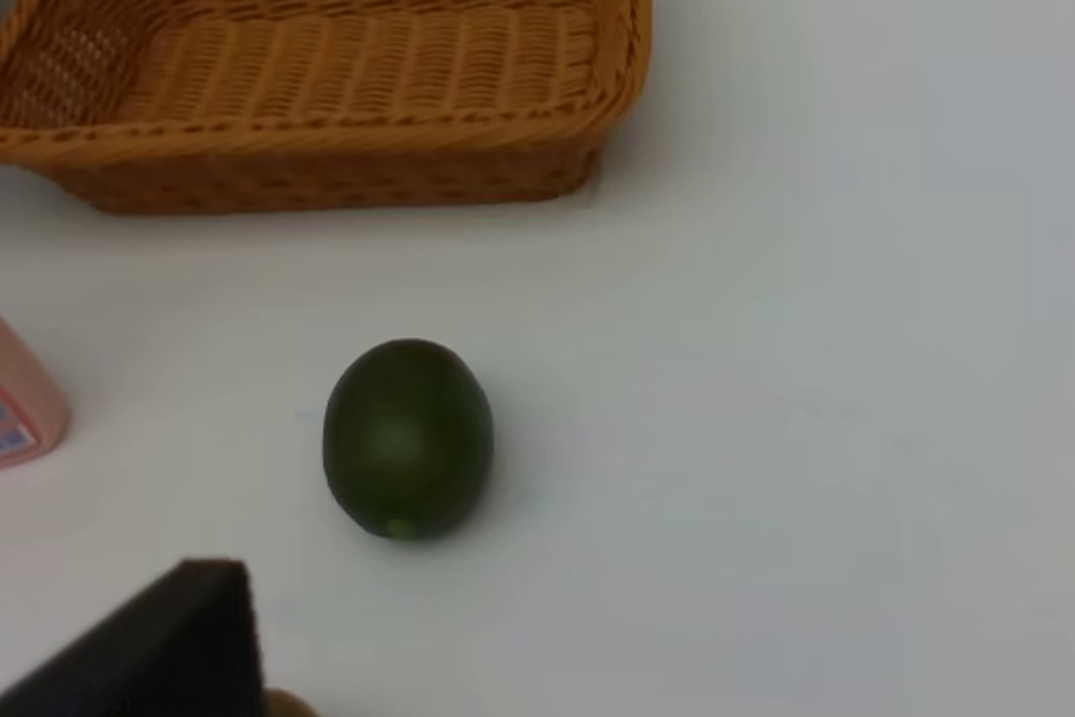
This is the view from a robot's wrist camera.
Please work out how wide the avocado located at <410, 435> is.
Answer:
roughly 5.7 cm
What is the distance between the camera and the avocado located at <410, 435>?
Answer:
roughly 40.9 cm
